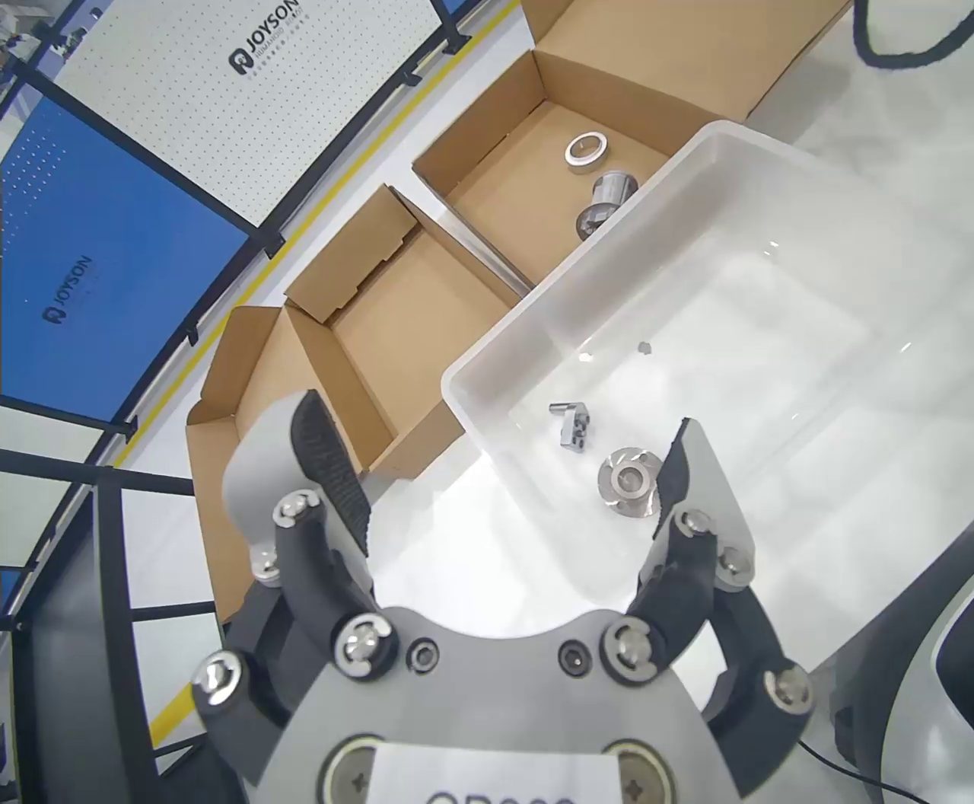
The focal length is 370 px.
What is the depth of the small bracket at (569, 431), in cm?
32.2
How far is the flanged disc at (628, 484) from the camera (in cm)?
29.5
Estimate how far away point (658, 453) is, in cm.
29.3
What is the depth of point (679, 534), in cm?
7.9
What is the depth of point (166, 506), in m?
1.51
